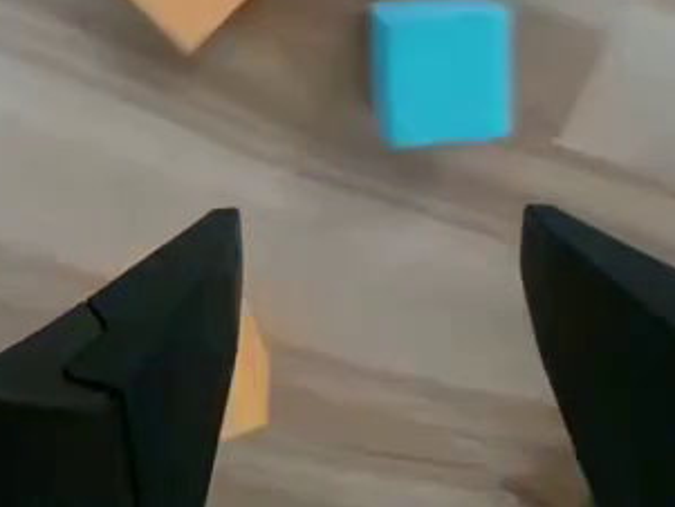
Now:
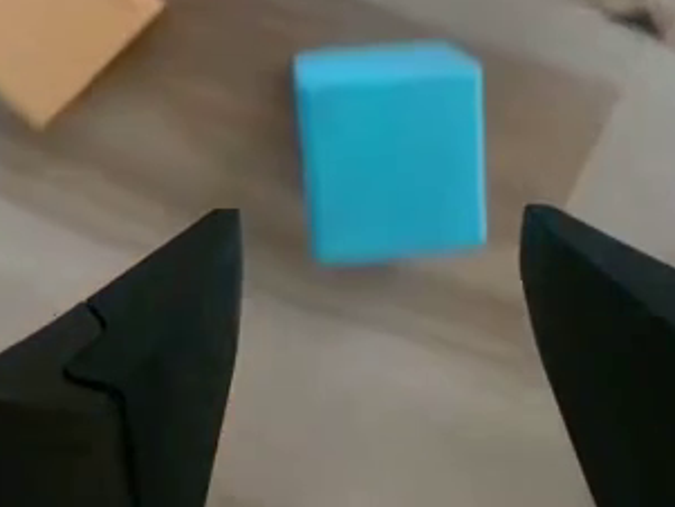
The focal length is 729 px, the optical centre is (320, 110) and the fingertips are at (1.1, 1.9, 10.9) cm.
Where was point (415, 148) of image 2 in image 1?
[462, 63]
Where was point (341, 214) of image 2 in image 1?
[410, 109]
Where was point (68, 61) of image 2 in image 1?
[209, 4]
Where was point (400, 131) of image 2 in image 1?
[452, 51]
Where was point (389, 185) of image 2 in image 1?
[443, 89]
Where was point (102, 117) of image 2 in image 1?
[226, 50]
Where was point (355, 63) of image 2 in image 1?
[415, 8]
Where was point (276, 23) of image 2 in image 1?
out of view
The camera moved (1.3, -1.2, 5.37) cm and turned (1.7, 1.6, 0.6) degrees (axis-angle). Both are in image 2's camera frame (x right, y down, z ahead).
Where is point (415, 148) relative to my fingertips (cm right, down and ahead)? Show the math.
Match in image 1: (462, 63)
Lens distortion: small
With the camera's turn undone = (462, 63) rotated by (-1.7, -1.6, -0.6) degrees = (440, 83)
Shift in y = 83 - 148 = -65 px
Pixels from centre = 83 - 110 = -27 px
Depth = (focal length × move down - pixels from centre × move ahead) / shift = (729 × (-1.2) - (-27) × 5.37) / (-65) = (-874.8 - (-144.99)) / (-65) = -729.81 / (-65) = 11.2 cm
Right of the camera = (x - centre x) × depth / focal length = (415 - 320) × 11.2 / 729 = 1.5 cm
Down from the camera = (y - centre y) × depth / focal length = (148 - 110) × 11.2 / 729 = 0.6 cm
From the fingertips = (right, down, depth) - fingertips = (1.5, 0.6, 11.2) - (1.1, 1.9, 10.9) = (0.4, -1.3, 0.3) cm
Would closing now pinch that exact spot? maybe
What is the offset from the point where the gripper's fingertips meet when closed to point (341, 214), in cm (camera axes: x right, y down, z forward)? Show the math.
Match in image 1: (410, 109)
Lens distortion: small
With the camera's turn undone = (410, 109) rotated by (-1.7, -1.6, -0.6) degrees = (390, 130)
Shift in y = 130 - 214 = -84 px
Pixels from centre = 130 - 110 = 20 px
Depth = (focal length × move down - pixels from centre × move ahead) / shift = (729 × (-1.2) - 20 × 5.37) / (-84) = (-874.8 - 107.4) / (-84) = -982.2 / (-84) = 11.7 cm
Right of the camera = (x - centre x) × depth / focal length = (341 - 320) × 11.7 / 729 = 0.3 cm
Down from the camera = (y - centre y) × depth / focal length = (214 - 110) × 11.7 / 729 = 1.7 cm
From the fingertips = (right, down, depth) - fingertips = (0.3, 1.7, 11.7) - (1.1, 1.9, 10.9) = (-0.8, -0.2, 0.8) cm
Would closing now pinch that exact spot? maybe
